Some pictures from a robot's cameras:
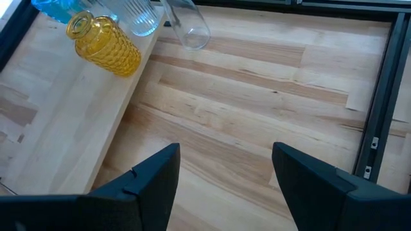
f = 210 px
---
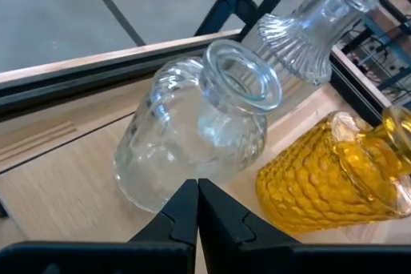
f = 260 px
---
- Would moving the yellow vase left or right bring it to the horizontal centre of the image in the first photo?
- right
